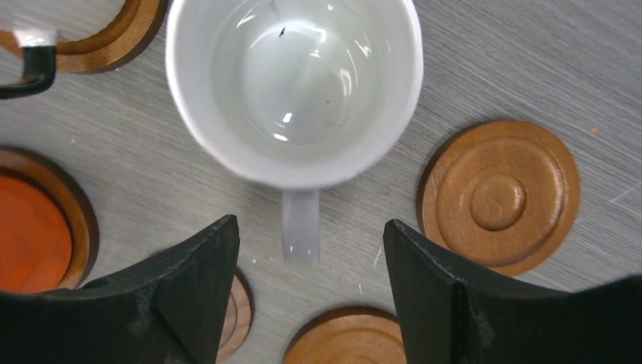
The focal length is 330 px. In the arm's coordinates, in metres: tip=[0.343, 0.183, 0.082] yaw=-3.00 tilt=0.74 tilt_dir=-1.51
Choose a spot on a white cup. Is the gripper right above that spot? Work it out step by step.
White cup: at (294, 84)
Going straight down, the gripper lands at: (310, 225)
Error right in the image ≈ -0.007 m
Error up in the image ≈ 0.072 m
Image right, in the arm's axes = (cos(yaw), sin(yaw)) = (cos(-3.00), sin(-3.00)) = (-0.990, -0.141)
Image up, in the arm's axes = (-sin(yaw), cos(yaw)) = (0.141, -0.990)
Move = error right × image right + error up × image up = -0.007 × (-0.990, -0.141) + 0.072 × (0.141, -0.990) = (0.017, -0.070) m
New position = tip + move = (0.343, 0.183) + (0.017, -0.070) = (0.360, 0.113) m
Length of the move = √(0.017² + (-0.070)²) = 0.072 m
Lined up (within 0.02 m)? 0.072 ≥ 0.02, so no
